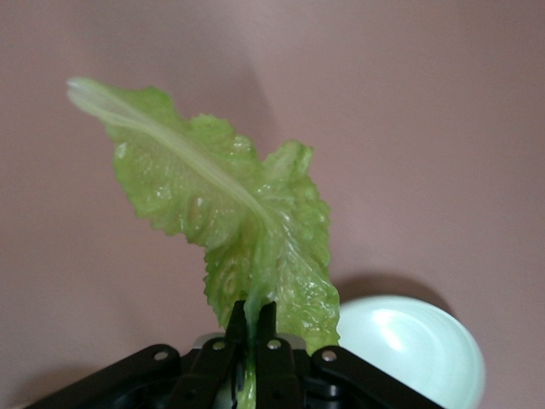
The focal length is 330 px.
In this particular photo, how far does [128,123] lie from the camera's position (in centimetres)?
15.4

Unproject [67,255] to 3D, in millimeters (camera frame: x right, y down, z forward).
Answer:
(-220, 50, 347)

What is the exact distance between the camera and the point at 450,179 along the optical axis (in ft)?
1.038

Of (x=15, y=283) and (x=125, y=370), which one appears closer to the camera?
(x=125, y=370)

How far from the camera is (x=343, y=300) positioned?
0.352 meters

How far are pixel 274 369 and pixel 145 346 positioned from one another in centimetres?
32.9

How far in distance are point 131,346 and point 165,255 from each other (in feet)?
0.402

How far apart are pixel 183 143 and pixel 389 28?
0.231 metres

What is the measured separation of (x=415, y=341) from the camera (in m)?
0.353

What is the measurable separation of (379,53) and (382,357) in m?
0.309

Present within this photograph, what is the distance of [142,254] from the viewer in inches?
13.55

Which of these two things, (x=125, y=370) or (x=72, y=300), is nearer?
(x=125, y=370)

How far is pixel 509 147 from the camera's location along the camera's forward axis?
307mm

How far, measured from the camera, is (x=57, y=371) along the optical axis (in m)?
0.385

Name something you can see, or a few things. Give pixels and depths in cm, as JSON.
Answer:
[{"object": "crinkled lettuce", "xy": [224, 204], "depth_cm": 15.3}, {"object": "mint plate", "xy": [417, 345], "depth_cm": 35.4}]

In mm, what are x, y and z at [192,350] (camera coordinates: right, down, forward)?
(-31, 53, 122)

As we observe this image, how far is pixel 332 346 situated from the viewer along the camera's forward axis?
4.48 inches

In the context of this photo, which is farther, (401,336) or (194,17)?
(401,336)
